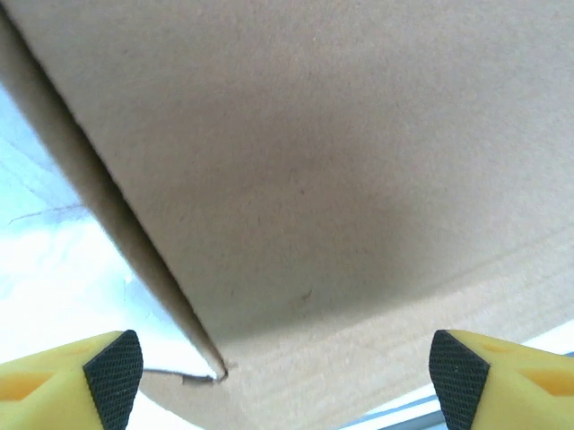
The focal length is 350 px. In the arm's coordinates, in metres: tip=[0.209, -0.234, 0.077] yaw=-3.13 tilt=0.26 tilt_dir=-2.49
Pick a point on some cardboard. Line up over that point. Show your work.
Cardboard: at (343, 174)
Spot straight below the gripper: (253, 259)
Error right in the image ~ 0.037 m
Error up in the image ~ 0.035 m
Image right, in the arm's axes = (cos(yaw), sin(yaw)) = (cos(-3.13), sin(-3.13)) = (-1.000, -0.012)
Image up, in the arm's axes = (-sin(yaw), cos(yaw)) = (0.012, -1.000)
Move = error right * image right + error up * image up = 0.037 * (-1.000, -0.012) + 0.035 * (0.012, -1.000) = (-0.037, -0.035) m
New position = tip + move = (0.209, -0.234) + (-0.037, -0.035) = (0.172, -0.269) m
Length of the move = sqrt((-0.037)**2 + (-0.035)**2) = 0.051 m
Lined up already (within 0.02 m)? 0.051 >= 0.02, so no
